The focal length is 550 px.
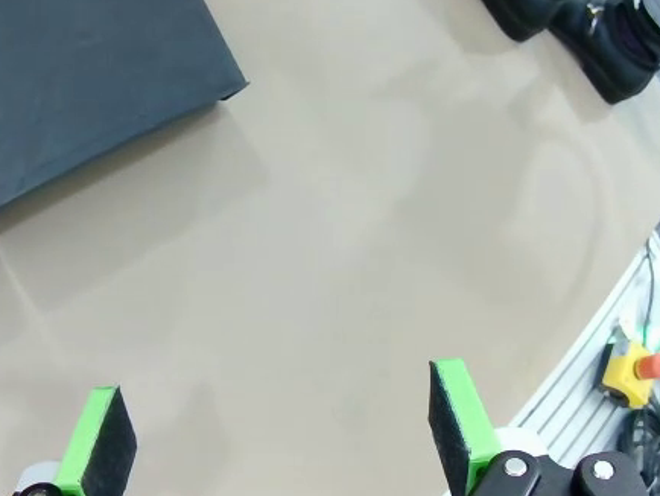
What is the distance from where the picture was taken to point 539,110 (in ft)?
2.078

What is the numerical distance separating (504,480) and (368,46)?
0.522 metres

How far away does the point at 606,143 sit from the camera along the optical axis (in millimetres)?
678

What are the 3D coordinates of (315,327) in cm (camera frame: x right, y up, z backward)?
(-1.1, -6.5, -44.4)

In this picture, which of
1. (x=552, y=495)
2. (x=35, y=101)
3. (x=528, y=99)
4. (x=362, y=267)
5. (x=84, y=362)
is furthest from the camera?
(x=528, y=99)

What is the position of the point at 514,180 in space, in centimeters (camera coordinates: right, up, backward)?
(20.4, 7.2, -58.1)

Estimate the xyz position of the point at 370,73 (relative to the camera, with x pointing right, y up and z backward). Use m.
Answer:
(0.043, 0.175, -0.538)

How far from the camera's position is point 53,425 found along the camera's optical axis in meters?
0.343

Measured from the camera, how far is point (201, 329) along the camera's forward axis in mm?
406

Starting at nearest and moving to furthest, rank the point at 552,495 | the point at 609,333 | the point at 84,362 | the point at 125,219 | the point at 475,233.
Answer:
the point at 552,495 < the point at 84,362 < the point at 125,219 < the point at 475,233 < the point at 609,333

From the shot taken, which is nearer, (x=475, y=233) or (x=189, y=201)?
(x=189, y=201)

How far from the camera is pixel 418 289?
0.494 m

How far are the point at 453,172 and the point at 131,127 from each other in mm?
323

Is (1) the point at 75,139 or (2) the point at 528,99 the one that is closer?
(1) the point at 75,139

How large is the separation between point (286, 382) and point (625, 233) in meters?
0.489

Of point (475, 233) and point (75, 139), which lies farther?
point (475, 233)

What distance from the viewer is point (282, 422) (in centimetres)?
41.2

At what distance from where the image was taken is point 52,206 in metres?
0.380

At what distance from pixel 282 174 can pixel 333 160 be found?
0.053m

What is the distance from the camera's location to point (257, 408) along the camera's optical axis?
0.408m

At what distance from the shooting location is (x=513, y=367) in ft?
1.694

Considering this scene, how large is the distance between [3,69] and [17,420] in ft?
0.805

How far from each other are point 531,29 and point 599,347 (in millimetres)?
468
